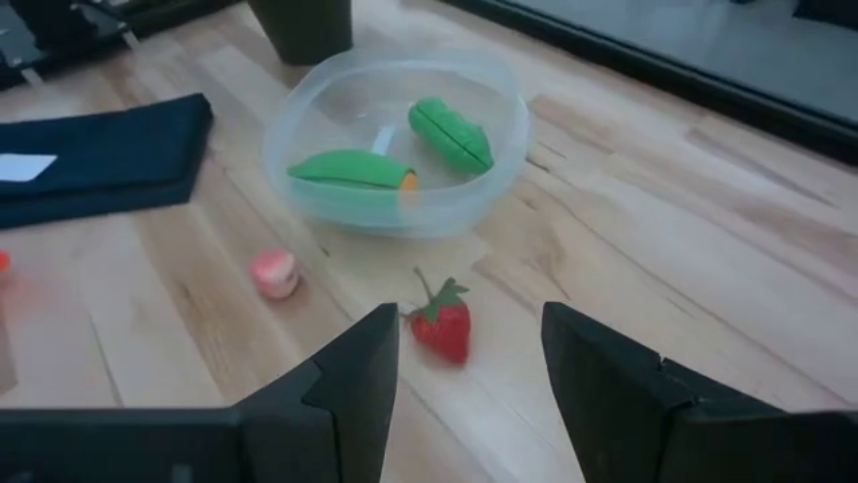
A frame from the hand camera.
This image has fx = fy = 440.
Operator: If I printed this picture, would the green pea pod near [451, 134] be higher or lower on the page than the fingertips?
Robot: Higher
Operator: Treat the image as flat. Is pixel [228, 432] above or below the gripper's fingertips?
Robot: Below
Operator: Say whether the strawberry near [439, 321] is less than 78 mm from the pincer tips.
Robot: Nope
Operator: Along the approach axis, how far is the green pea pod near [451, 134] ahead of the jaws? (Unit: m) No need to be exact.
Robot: Roughly 0.22 m
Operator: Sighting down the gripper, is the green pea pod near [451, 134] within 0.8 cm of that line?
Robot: Nope
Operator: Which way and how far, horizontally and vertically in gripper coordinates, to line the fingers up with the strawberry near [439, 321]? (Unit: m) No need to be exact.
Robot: Left: 0.01 m / down: 0.06 m
